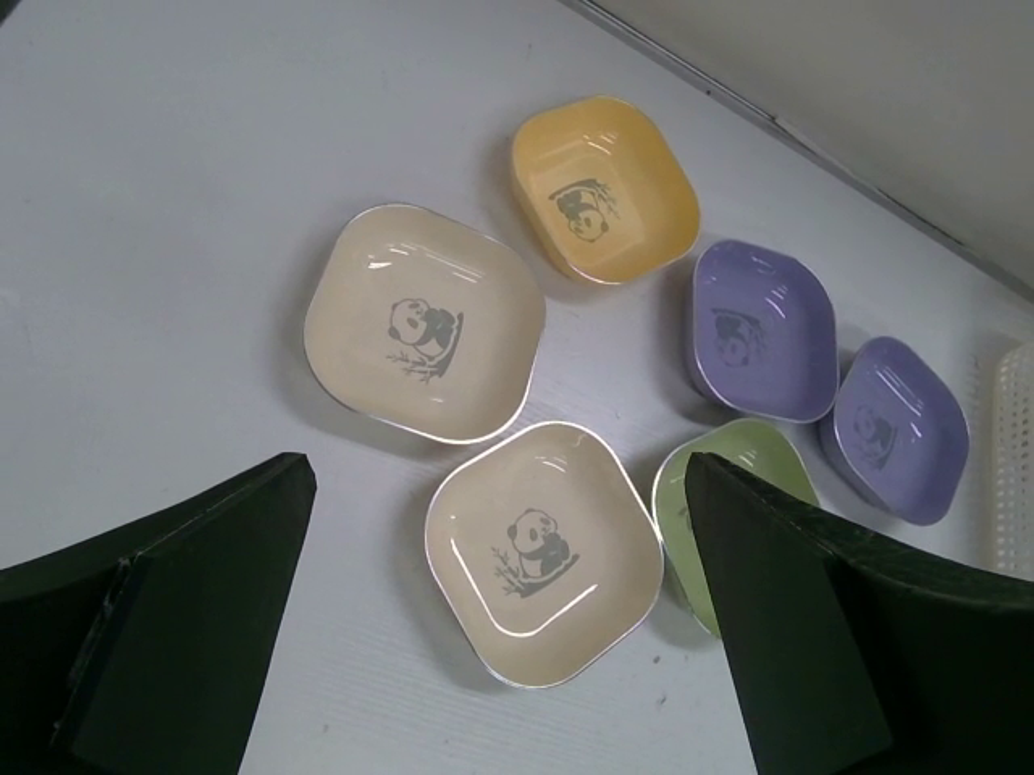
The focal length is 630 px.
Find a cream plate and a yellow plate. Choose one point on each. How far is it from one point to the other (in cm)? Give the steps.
Cream plate: at (543, 548), depth ≈ 41.7 cm
Yellow plate: at (605, 192), depth ≈ 50.4 cm
Difference in the image plane ≈ 26.8 cm
Depth difference = 50.4 − 41.7 = 8.7 cm
Straight-line distance = √(difference in the image plane² + depth difference²) = √(26.8² + 8.7²) = 28.2 cm
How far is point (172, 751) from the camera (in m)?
0.091
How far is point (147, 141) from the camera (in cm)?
38.5
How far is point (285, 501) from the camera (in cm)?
13.3
